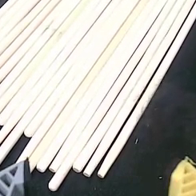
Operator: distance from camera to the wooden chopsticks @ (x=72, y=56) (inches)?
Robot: Approx. 9.1 inches.
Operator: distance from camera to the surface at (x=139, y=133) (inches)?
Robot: Approx. 8.6 inches.
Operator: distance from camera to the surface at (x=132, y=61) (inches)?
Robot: Approx. 9.4 inches.
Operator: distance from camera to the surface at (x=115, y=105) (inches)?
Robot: Approx. 8.7 inches.
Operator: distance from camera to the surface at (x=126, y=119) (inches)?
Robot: Approx. 8.7 inches.
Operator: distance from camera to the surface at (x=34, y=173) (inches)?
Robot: Approx. 7.6 inches.
